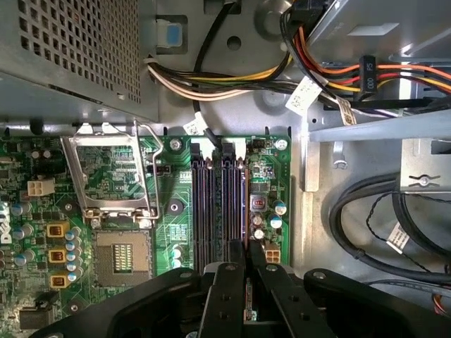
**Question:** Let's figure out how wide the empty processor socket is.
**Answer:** 0.041 m

